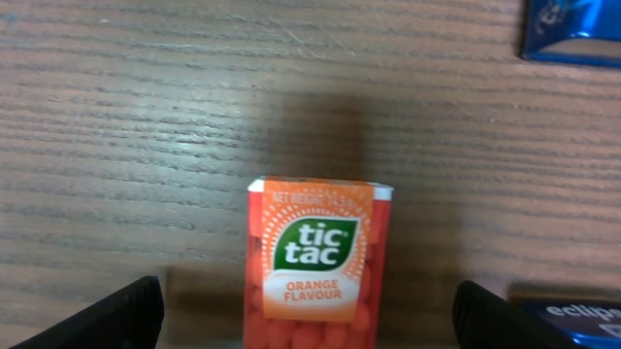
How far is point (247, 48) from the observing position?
0.320 feet

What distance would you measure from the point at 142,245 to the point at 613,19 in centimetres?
13.9

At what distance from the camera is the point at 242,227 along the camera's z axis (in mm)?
100

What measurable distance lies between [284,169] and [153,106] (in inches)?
1.67

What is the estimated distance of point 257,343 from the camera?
0.258 feet

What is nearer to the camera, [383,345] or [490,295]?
[490,295]

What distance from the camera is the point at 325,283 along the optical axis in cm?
7.7

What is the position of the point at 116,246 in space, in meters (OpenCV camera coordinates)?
(-0.058, 0.022, 0.097)

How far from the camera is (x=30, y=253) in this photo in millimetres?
95

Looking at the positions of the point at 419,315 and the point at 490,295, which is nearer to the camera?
the point at 490,295

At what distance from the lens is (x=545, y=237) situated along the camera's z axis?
10.8cm

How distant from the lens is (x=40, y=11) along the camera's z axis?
9.3 centimetres

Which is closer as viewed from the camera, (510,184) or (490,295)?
(490,295)

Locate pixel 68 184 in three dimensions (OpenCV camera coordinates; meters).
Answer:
(-0.071, 0.003, 0.095)

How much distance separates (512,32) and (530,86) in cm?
1.8

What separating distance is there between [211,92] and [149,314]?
66 mm

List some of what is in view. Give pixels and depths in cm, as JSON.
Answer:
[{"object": "orange box", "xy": [314, 270], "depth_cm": 7.6}]

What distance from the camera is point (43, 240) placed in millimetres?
96
